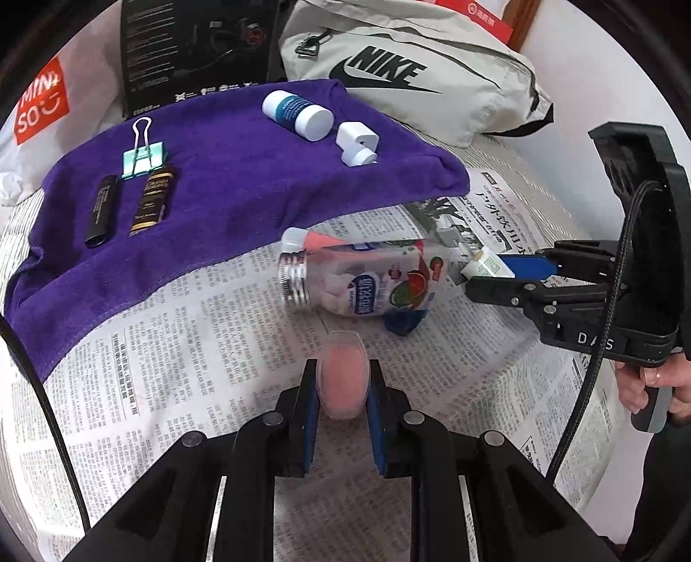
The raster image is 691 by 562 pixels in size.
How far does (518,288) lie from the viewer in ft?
0.434

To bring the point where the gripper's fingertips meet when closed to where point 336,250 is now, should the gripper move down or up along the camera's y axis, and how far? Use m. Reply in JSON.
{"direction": "up", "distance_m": 0.058}

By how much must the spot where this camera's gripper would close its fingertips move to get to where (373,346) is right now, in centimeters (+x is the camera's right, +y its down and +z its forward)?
(1.8, -1.0, 0.9)

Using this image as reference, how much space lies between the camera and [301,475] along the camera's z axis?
64mm

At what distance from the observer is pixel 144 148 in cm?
15.6

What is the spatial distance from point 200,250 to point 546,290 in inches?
7.57

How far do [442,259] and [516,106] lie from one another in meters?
0.335

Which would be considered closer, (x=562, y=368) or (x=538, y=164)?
(x=562, y=368)

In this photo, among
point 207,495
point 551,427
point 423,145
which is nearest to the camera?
point 207,495

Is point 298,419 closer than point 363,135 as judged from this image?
Yes

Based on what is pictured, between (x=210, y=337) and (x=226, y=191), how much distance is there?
0.358 ft

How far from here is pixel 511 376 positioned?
131mm

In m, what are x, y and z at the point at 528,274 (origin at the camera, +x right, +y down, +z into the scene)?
(0.136, -0.019, 0.158)

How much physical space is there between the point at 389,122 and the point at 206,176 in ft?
0.576

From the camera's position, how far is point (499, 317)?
16.6cm

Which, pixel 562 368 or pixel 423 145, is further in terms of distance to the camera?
pixel 423 145

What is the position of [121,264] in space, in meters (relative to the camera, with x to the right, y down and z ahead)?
(-0.114, -0.019, 0.101)

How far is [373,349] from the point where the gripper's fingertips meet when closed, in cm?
2.1

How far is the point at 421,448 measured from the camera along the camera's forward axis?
0.063 meters

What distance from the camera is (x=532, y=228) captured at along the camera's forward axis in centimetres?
23.6

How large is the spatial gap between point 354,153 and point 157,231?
157mm

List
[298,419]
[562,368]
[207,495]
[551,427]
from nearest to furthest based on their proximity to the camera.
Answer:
[207,495], [298,419], [551,427], [562,368]

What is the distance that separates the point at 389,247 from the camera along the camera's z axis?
119 millimetres

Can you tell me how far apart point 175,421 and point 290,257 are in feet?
0.325

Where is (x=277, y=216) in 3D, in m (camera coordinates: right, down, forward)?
(-0.037, -0.049, 0.147)

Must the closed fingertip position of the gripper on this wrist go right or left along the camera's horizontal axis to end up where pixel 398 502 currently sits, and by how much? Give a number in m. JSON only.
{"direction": "right", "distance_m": 0.025}

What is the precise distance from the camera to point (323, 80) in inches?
9.56
